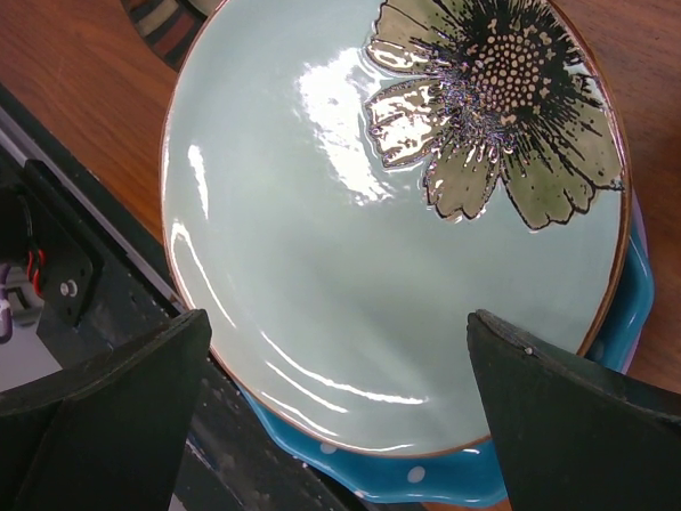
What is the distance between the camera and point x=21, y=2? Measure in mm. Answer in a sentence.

In camera coordinates, point x=21, y=2 has a depth of 366 millimeters.

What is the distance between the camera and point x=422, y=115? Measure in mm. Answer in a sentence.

In camera coordinates, point x=422, y=115 has a depth of 166 millimeters.

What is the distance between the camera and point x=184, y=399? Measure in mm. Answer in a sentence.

In camera coordinates, point x=184, y=399 has a depth of 126 millimeters.

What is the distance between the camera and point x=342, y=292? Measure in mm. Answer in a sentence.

In camera coordinates, point x=342, y=292 has a depth of 193 millimeters.

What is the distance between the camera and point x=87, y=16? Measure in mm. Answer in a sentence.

In camera coordinates, point x=87, y=16 has a depth of 326 millimeters.

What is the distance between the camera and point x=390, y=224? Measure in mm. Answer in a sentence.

In camera coordinates, point x=390, y=224 has a depth of 180 millimeters.

